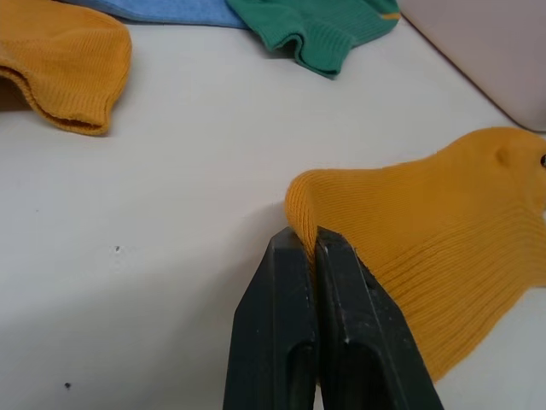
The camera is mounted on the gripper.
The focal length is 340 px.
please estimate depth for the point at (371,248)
11.8cm.
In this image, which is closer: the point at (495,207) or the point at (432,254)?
The point at (432,254).
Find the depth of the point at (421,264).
12.2cm.
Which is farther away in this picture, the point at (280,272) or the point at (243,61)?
The point at (243,61).
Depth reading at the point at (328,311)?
6.5cm.
